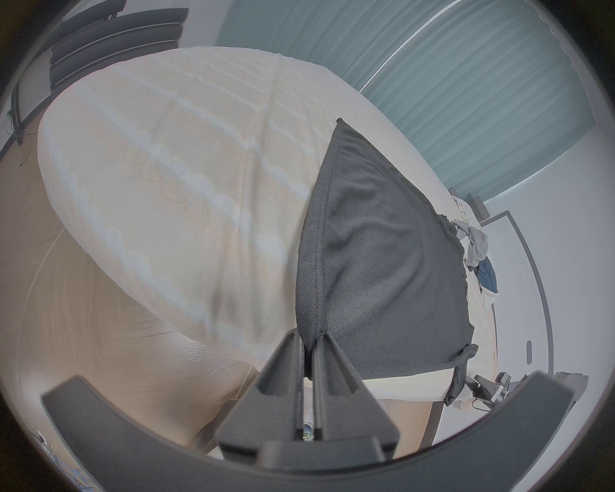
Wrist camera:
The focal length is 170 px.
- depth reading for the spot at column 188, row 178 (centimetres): 11
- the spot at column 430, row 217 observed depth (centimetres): 38
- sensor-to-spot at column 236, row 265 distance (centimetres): 11
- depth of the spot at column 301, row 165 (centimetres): 19
